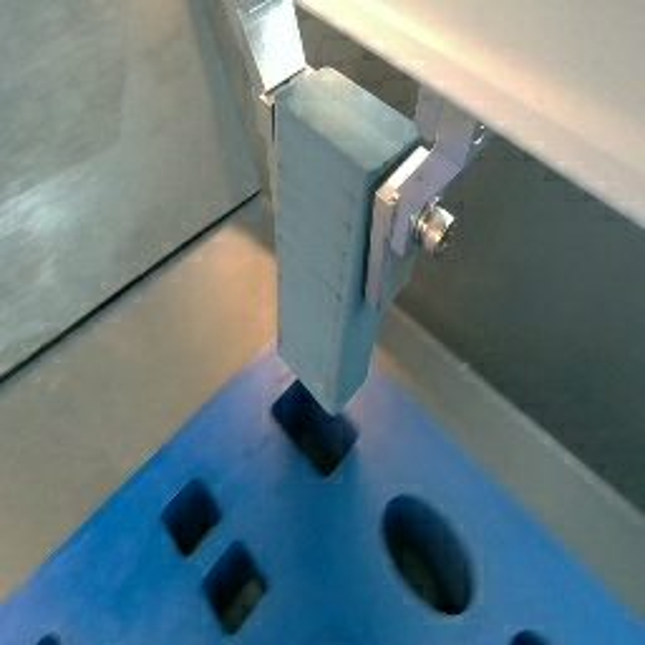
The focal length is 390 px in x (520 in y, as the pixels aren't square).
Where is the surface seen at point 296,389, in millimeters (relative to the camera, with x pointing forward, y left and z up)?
(225, 11, -29)

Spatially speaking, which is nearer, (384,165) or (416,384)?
(384,165)

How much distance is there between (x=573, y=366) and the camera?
240mm

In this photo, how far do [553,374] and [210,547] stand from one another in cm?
21.8

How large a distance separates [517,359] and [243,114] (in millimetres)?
290

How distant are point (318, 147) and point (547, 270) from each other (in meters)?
0.187

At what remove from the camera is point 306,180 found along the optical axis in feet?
0.394

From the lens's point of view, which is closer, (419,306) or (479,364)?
(479,364)

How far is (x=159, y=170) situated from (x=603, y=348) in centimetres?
34.6

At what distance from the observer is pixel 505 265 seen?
0.824 feet

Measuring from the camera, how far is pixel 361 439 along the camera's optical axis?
8.03 inches

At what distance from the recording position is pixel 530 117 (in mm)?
71

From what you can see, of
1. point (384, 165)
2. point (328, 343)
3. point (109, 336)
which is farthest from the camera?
point (109, 336)

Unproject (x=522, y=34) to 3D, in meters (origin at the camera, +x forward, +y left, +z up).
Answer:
(0.067, -0.036, 0.037)

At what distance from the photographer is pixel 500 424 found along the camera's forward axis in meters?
0.265

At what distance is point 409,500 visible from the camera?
192 mm

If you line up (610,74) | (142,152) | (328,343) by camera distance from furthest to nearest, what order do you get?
(142,152) > (328,343) > (610,74)

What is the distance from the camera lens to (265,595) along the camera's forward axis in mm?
167

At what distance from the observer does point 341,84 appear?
122 millimetres

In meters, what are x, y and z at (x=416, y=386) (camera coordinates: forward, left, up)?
(0.280, -0.072, -0.035)

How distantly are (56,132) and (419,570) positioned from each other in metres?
0.351

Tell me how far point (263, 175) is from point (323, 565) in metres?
0.289

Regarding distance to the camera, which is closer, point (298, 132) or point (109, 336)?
point (298, 132)
